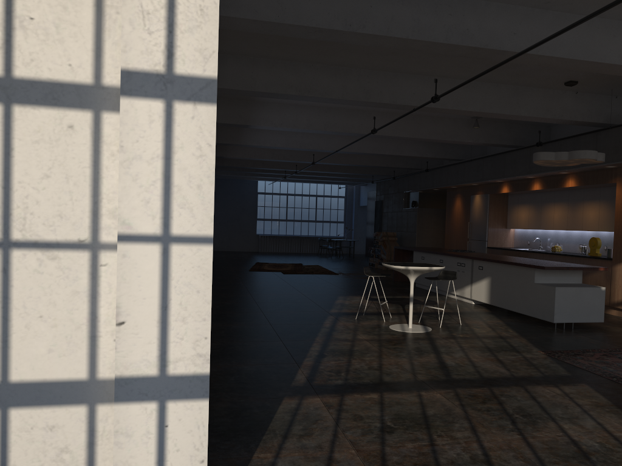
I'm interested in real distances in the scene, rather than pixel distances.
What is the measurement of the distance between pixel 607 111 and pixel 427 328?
530 cm

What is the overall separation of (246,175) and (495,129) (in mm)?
13269

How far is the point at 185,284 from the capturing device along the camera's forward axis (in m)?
2.39

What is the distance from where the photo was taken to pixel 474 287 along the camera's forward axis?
10605mm

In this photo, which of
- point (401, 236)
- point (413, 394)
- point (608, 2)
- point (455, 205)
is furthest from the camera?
point (401, 236)

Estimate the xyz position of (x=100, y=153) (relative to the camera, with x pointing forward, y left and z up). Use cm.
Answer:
(241, 105, 41)

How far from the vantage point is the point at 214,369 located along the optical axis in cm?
539

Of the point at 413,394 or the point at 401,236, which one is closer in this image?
the point at 413,394

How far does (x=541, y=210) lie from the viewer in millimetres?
12893

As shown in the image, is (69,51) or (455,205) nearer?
(69,51)

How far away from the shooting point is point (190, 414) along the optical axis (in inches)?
95.5

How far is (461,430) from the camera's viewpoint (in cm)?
399

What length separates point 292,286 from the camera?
12682 millimetres

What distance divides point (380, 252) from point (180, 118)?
1667 cm

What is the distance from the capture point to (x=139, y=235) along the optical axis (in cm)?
234

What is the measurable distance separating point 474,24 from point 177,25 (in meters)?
4.34

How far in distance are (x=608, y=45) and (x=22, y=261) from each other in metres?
6.40

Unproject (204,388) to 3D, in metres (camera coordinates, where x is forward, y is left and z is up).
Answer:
(2.44, 0.59, -0.65)

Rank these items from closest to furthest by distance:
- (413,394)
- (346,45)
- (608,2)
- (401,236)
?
(413,394) < (608,2) < (346,45) < (401,236)

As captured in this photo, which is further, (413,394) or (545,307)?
(545,307)

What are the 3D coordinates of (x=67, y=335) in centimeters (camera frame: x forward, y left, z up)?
(241, 120, -41)

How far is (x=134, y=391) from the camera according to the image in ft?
7.75

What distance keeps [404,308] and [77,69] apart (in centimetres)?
811
